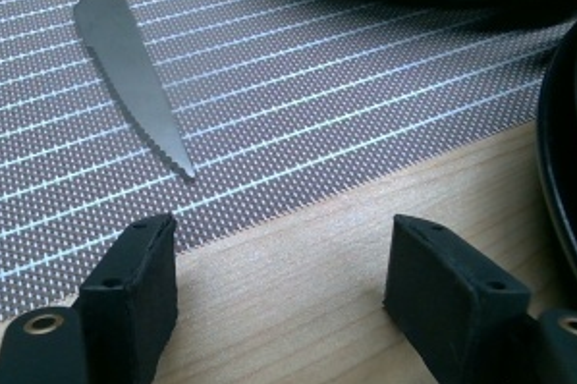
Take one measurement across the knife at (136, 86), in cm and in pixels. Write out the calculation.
Actual size ≈ 1.7 cm
Opposite edges: (113, 97), (157, 77)
Size in pixels = √((157 − 113)² + (97 − 77)²) = 48 px
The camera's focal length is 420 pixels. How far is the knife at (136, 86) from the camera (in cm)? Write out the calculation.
Distance from the camera = focal length × actual size ÷ size in pixels = 420 × 1.7 ÷ 48 = 14.9 cm
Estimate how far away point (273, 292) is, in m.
0.108
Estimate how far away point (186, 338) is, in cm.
10.2
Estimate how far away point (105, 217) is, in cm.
12.0
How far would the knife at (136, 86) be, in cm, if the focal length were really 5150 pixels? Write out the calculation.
Distance from the camera = focal length × actual size ÷ size in pixels = 5150 × 1.7 ÷ 48 = 182.4 cm
